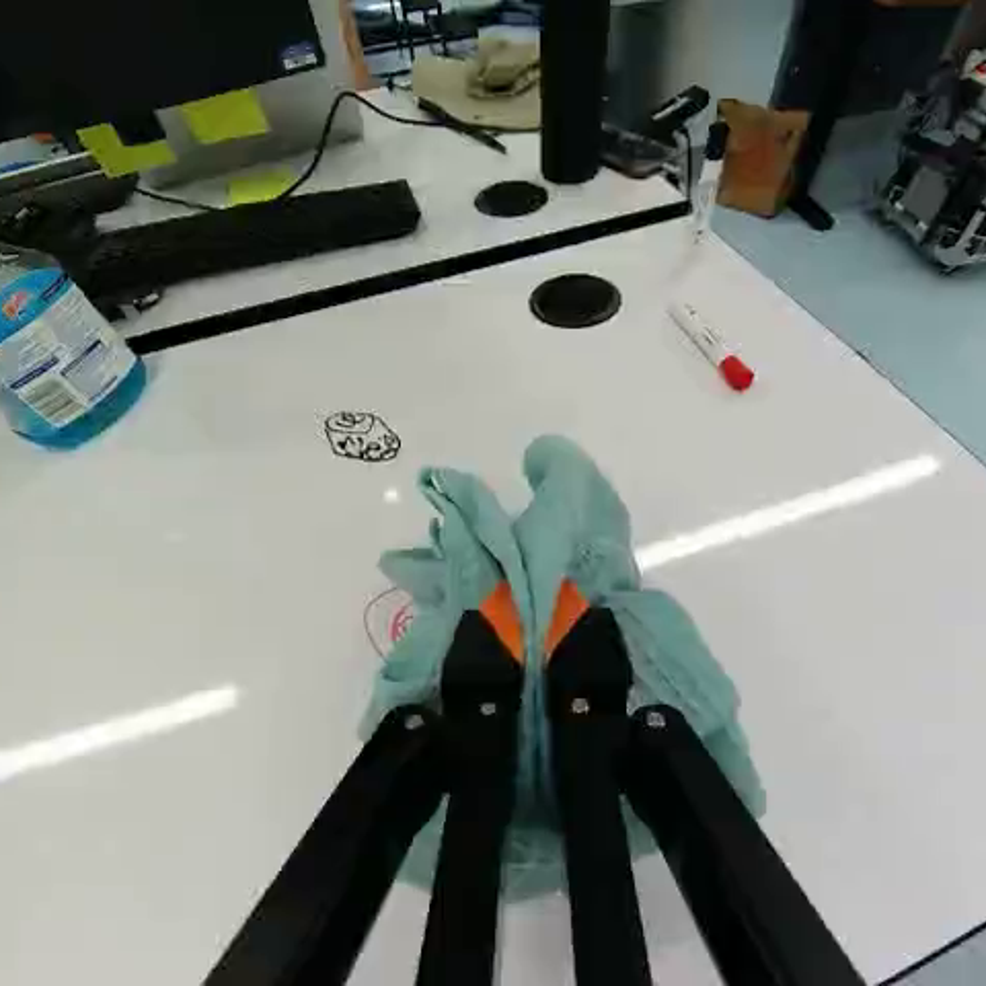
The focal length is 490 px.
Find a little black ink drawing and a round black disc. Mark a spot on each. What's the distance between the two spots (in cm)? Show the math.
Little black ink drawing: at (362, 434), depth: about 39.8 cm
Round black disc: at (576, 302), depth: about 47.5 cm
Gap across the image: about 23.0 cm
Depth gap = 47.5 - 39.8 = 7.7 cm
Straight-line distance = sqrt(gap across the image^2 + depth gap^2) = sqrt(23.0^2 + 7.7^2) = 24.3 cm
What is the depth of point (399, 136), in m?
0.72
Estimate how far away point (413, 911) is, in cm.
22.3
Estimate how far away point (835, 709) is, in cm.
26.1
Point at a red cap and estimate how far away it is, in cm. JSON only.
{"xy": [738, 376], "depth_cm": 39.1}
